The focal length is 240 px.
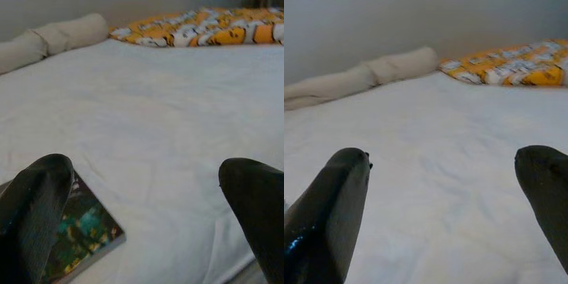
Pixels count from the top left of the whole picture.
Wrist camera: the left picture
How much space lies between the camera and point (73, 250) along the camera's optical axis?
263 millimetres

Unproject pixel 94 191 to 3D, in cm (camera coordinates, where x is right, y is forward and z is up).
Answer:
(-6.8, 34.2, -7.1)

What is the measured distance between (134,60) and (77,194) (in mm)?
645

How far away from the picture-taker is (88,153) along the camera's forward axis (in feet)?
1.390

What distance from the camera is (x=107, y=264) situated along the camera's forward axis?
10.48 inches

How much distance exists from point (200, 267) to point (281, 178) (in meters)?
0.243

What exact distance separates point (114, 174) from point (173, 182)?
8.8cm

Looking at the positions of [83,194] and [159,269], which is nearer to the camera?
[159,269]

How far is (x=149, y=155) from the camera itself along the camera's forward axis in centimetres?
39.9

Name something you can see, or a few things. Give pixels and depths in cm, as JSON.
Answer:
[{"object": "book", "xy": [80, 234], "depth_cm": 27.9}]

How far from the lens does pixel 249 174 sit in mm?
86

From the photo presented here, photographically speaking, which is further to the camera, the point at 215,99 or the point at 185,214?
the point at 215,99

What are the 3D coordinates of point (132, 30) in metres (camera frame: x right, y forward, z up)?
(-0.051, 1.266, 0.585)

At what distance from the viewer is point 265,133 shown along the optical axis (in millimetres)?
425

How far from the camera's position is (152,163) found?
38.3 centimetres

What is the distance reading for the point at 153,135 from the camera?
1.480 ft

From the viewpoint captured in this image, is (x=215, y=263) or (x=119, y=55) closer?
(x=215, y=263)

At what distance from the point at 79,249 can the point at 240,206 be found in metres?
0.223
